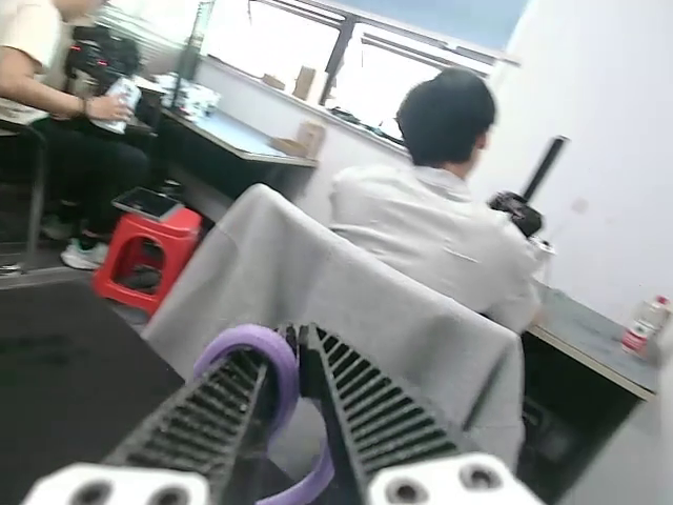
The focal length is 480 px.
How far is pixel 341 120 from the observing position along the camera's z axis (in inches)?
79.32

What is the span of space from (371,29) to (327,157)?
0.559 metres

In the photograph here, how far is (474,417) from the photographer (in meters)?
0.600

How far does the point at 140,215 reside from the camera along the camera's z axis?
58.01 inches

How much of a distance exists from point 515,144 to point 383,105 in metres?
0.564

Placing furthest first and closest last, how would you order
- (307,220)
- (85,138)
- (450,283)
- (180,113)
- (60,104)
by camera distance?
(180,113)
(85,138)
(60,104)
(450,283)
(307,220)

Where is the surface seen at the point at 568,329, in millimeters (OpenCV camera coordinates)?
(737, 253, 1473)

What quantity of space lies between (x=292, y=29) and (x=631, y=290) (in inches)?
66.59

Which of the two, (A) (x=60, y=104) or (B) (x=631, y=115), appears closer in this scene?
(A) (x=60, y=104)

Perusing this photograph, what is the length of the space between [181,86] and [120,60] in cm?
24.3

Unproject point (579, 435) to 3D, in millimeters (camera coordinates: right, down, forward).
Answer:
(846, 632, 1609)

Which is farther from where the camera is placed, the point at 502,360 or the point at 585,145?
the point at 585,145

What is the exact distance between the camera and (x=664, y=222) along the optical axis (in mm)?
1499

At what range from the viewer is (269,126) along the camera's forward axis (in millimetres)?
2177

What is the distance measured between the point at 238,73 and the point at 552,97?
4.520ft

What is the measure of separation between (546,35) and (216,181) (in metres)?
1.358

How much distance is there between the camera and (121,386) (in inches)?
22.61

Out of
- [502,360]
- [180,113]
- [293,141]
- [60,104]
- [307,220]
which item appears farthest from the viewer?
[293,141]

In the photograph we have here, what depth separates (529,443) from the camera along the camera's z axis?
164.3 cm

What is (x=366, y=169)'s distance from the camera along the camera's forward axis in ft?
3.078

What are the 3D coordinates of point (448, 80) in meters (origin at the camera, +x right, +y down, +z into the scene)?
(0.221, -0.311, 0.886)

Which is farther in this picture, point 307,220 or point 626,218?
point 626,218

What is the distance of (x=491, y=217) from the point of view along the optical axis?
34.69 inches
